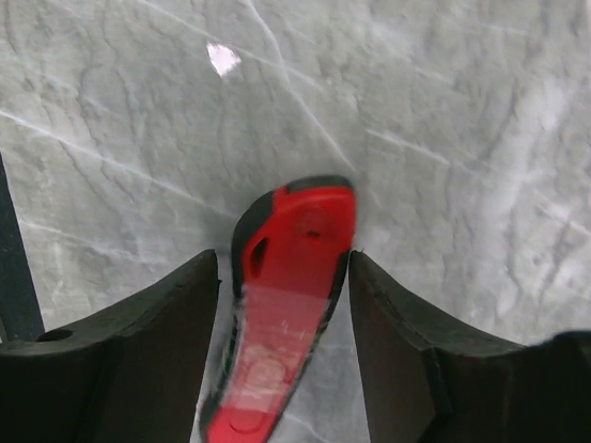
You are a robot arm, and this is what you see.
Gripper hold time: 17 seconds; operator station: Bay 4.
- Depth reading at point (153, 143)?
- 13.6 centimeters
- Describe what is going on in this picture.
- Two dark gripper fingers reach in from the bottom of the view, on either side of a red and black handheld item. The item is lying on a grey surface, and part of a dark strip shows at the left edge.
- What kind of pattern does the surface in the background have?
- It has a mottled, marble-like pattern with pale streaks.
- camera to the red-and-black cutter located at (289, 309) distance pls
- 14.6 centimeters
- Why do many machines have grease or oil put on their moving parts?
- Grease or oil reduces friction, so the parts move smoothly and wear out more slowly.
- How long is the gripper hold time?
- 17 seconds
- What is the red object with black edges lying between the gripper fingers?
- It looks like a handheld cutter, such as a utility knife.
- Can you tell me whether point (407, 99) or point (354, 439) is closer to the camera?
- Point (407, 99)
